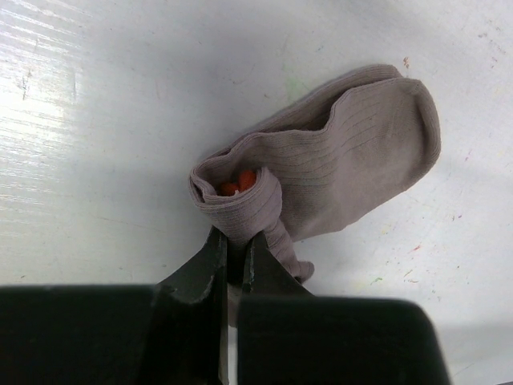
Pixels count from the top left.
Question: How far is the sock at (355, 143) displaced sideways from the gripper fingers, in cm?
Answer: Right: 5.8 centimetres

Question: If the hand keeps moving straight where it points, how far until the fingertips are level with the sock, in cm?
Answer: 4.5 centimetres

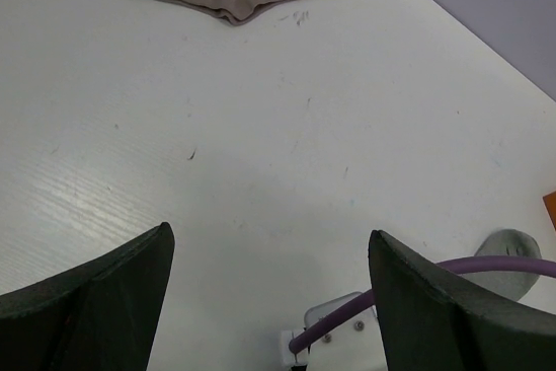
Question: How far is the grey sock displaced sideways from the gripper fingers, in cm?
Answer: Right: 27.9 centimetres

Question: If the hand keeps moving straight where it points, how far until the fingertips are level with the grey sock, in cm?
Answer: 18.7 centimetres

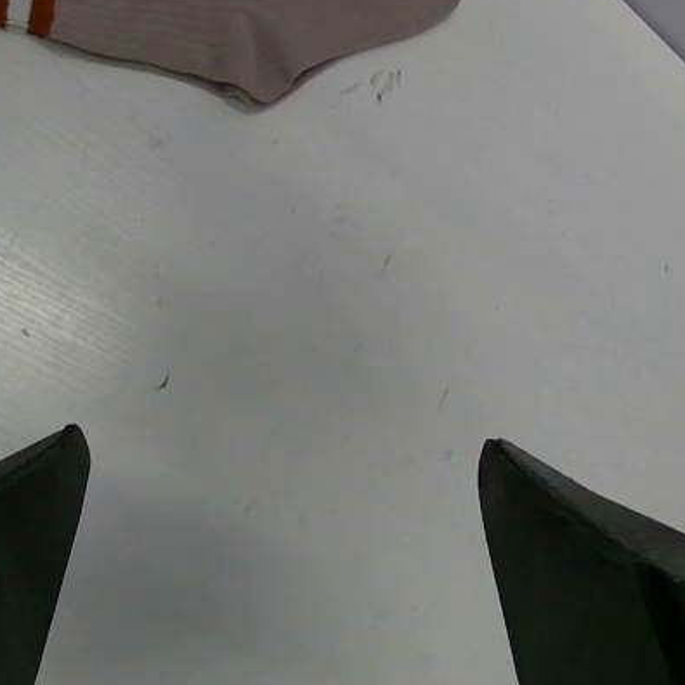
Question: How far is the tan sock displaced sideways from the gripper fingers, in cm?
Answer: Left: 3.2 centimetres

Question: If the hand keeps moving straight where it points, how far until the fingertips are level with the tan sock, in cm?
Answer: 28.6 centimetres

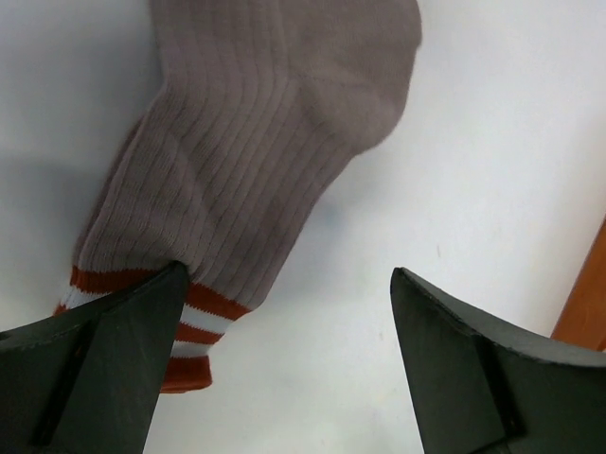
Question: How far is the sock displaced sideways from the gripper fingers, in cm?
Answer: Left: 0.2 centimetres

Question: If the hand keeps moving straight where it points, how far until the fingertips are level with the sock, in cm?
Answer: 4.0 centimetres

